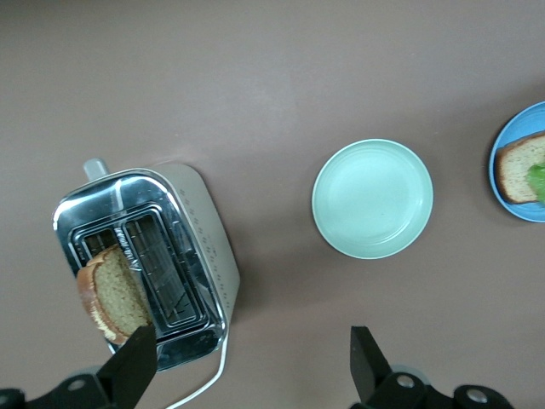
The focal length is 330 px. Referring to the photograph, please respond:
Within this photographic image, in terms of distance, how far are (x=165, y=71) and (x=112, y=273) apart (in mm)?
324

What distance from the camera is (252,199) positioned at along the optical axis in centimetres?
55.8

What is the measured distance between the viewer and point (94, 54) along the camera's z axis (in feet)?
1.687

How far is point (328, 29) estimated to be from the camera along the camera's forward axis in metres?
0.512

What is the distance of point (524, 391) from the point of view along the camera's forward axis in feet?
2.065

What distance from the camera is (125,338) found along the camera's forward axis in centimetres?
37.0

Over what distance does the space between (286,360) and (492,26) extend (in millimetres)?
661

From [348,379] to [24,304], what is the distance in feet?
1.997

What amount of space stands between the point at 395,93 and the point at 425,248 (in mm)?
270

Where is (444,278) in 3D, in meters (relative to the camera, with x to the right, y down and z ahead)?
(0.304, 0.126, 0.588)

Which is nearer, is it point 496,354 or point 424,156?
point 424,156

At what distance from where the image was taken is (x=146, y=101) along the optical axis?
0.528 meters

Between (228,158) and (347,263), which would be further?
(347,263)

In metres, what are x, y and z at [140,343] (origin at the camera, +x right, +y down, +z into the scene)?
(-0.055, 0.055, 0.133)

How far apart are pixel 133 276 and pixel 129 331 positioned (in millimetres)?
70

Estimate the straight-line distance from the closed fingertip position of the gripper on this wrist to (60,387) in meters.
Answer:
0.084

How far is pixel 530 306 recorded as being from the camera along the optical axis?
60.0 centimetres

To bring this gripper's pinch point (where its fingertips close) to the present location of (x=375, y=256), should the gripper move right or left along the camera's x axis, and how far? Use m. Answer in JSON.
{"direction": "right", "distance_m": 0.179}

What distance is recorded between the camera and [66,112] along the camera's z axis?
0.529 metres

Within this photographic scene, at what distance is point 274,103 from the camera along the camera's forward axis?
0.531 meters

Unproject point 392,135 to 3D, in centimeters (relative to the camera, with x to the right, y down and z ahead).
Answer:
(19.3, -11.9, 54.3)

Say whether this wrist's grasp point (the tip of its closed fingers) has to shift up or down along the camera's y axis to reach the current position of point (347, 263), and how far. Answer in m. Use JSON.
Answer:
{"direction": "down", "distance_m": 0.036}

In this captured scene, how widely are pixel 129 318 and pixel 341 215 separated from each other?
353 millimetres

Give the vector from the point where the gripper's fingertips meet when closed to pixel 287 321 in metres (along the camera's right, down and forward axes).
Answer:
(0.032, 0.144, 0.434)

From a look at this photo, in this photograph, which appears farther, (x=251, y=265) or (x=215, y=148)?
(x=251, y=265)
